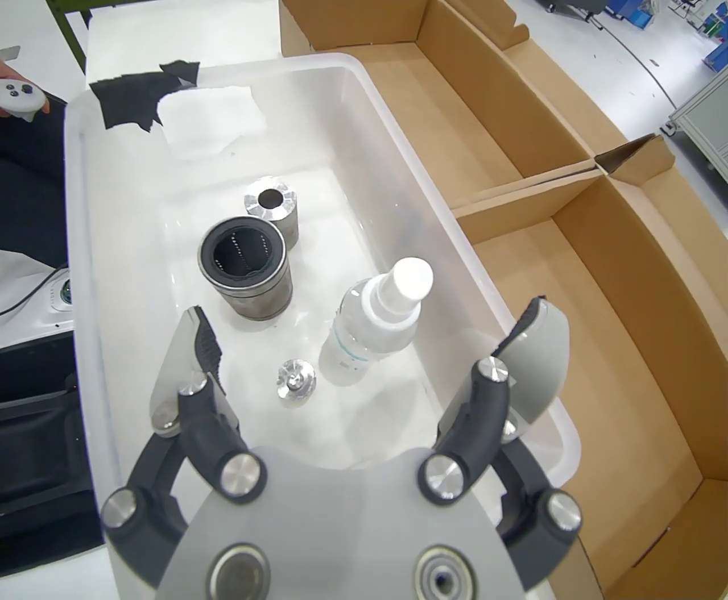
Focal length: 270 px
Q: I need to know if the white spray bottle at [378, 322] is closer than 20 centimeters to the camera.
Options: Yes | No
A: Yes
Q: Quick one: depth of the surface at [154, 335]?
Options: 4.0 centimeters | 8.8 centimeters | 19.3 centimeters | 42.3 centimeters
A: 19.3 centimeters
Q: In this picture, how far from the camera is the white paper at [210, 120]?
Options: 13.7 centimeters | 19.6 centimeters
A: 19.6 centimeters
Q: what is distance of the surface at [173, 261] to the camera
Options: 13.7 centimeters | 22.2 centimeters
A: 22.2 centimeters
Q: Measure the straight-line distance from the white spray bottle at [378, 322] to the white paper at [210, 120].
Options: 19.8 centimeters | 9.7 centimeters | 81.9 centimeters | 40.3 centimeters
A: 19.8 centimeters
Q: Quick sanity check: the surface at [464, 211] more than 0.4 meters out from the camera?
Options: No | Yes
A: No
